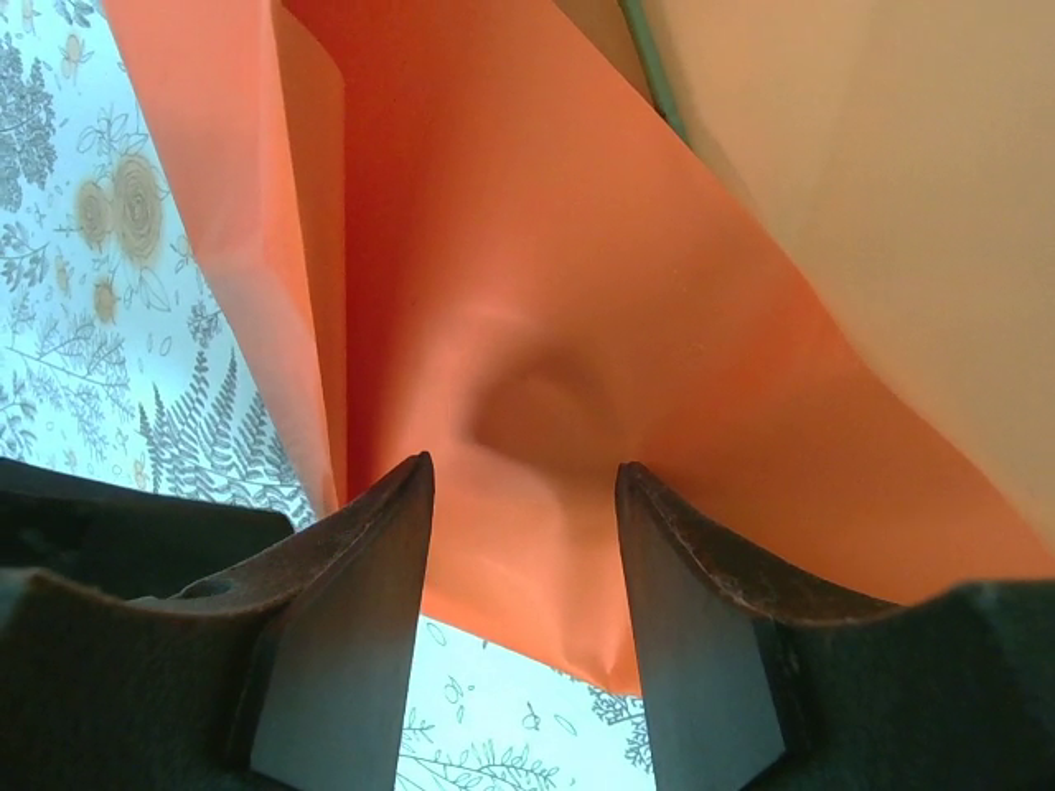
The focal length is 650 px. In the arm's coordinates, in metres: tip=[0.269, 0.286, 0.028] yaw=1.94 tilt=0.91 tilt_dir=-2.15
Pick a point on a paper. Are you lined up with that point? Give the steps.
Paper: pixel (544, 330)
Where the gripper would land, going straight down: (547, 467)
Offset right in the image: about 0.002 m
Offset up in the image: about 0.033 m
Image right, in the arm's axes = (cos(yaw), sin(yaw)) = (cos(1.94), sin(1.94)) = (-0.361, 0.933)
Image up, in the arm's axes = (-sin(yaw), cos(yaw)) = (-0.933, -0.361)
Move = offset right * image right + offset up * image up = 0.002 * (-0.361, 0.933) + 0.033 * (-0.933, -0.361) = (-0.032, -0.010) m
Goal = tip + move = (0.269, 0.286) + (-0.032, -0.010) = (0.237, 0.276) m
Length of the move = sqrt((-0.032)^2 + (-0.010)^2) = 0.034 m
Lined up (within 0.02 m)? 0.034 >= 0.02, so no
